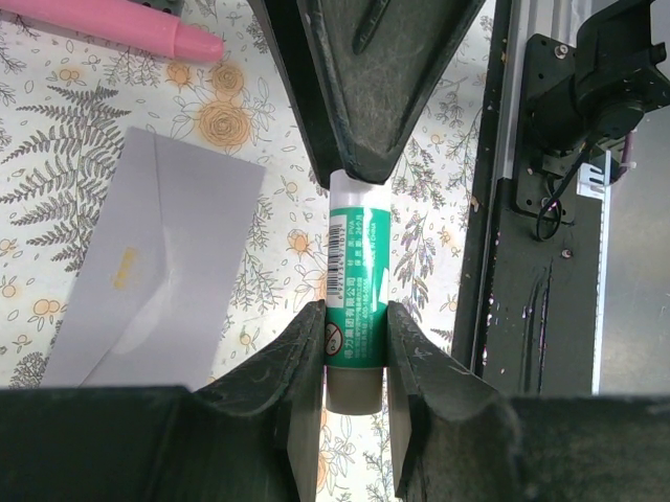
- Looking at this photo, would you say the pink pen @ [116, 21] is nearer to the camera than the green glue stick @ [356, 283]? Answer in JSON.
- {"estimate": false}
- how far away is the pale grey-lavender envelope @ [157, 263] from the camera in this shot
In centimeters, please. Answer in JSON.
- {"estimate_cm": 35.6}
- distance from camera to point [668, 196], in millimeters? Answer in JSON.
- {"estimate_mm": 480}
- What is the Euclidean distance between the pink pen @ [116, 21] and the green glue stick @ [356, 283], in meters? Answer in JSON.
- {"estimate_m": 0.336}
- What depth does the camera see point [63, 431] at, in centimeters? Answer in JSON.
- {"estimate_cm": 3.3}
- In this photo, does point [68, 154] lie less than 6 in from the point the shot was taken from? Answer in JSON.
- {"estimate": false}
